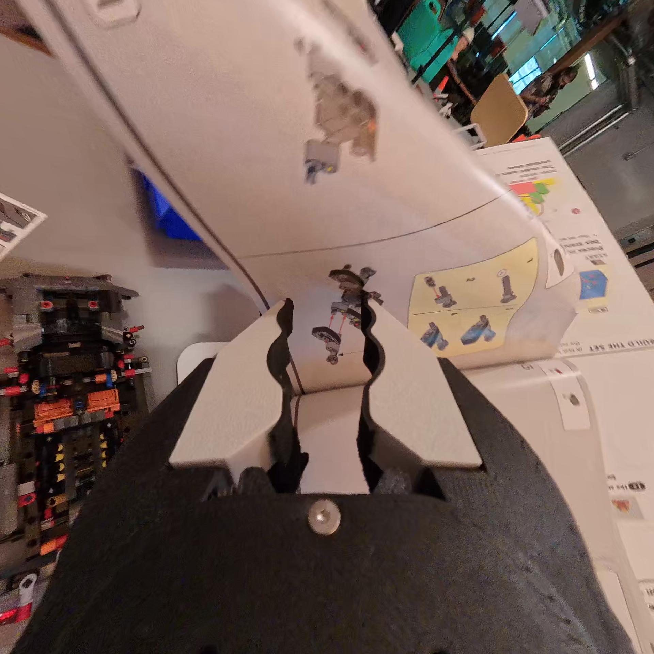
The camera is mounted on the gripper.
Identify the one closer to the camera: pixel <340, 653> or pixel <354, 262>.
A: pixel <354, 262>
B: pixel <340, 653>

B: pixel <340, 653>

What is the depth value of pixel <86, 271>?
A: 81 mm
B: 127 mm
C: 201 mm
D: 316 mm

D: 316 mm

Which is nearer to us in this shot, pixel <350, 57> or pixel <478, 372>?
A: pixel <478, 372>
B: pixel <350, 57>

B: pixel <350, 57>

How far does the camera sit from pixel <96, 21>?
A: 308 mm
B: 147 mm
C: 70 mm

C: 70 mm

